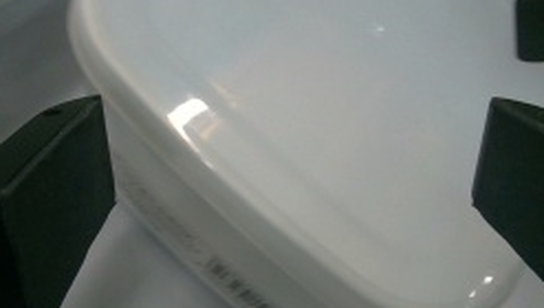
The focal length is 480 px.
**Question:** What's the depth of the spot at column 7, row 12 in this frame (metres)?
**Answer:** 0.159 metres.

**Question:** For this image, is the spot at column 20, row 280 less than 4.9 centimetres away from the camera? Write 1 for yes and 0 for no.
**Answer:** 0

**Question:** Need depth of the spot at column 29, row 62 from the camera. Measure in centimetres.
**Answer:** 15.4 centimetres.

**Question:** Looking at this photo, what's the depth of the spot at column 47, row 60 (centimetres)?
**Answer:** 15.6 centimetres.

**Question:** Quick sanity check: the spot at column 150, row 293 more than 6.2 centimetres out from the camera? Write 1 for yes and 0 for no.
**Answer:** 1

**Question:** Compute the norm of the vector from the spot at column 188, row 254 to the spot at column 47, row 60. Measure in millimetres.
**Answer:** 82 millimetres.

